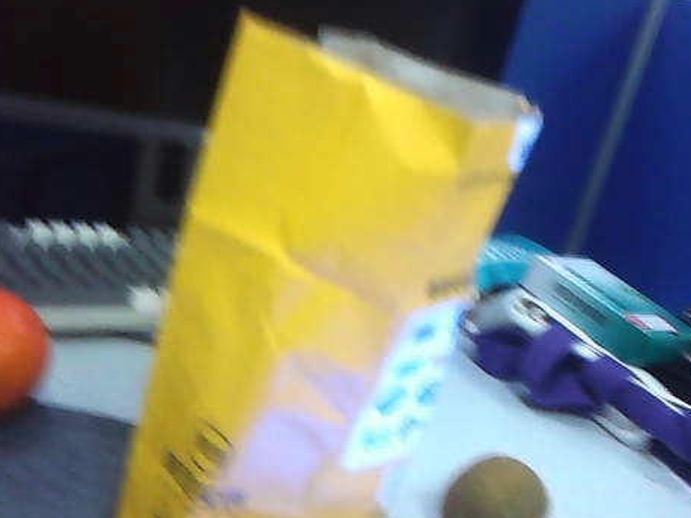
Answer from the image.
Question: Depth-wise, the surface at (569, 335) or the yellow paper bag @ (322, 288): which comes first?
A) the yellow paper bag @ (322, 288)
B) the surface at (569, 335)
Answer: A

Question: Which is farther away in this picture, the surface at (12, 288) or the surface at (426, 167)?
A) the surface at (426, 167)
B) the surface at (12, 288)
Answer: B

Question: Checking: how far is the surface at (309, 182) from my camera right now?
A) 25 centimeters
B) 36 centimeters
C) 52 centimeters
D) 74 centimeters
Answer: A

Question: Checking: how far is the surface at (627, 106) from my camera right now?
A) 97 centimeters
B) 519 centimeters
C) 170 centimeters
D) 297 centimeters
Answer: A

